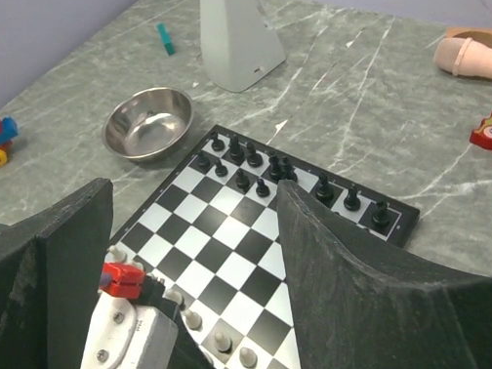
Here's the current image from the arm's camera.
[request] Which side of the bowl at (150, 119) do I nudge, left or right, so it ends up closer to the middle of the image?
[reply] Left
[request] After mirroring the image left-to-right, is the bowl at (150, 119) on the right or left side?
[reply] Right
